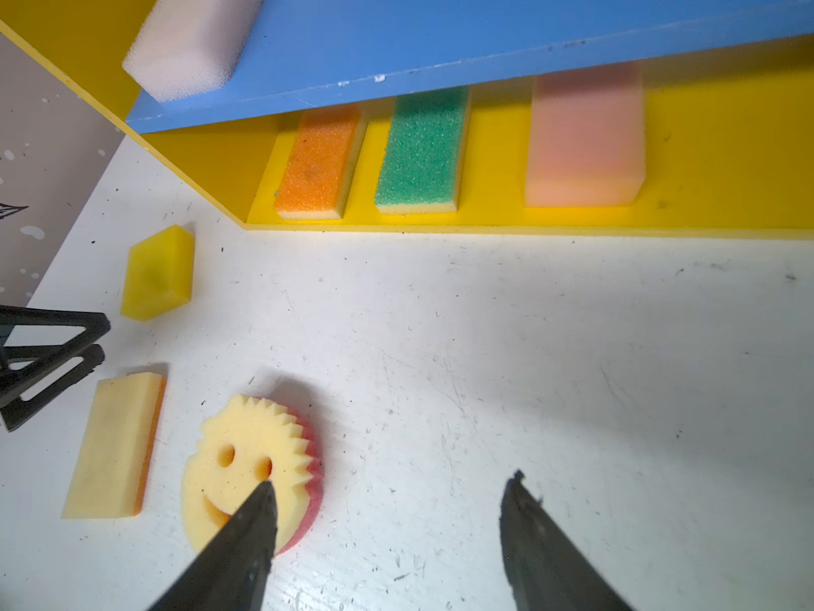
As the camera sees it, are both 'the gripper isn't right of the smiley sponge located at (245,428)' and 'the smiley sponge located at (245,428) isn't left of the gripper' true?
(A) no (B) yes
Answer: (A) no
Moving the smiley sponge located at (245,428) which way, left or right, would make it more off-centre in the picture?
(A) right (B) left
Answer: (B) left
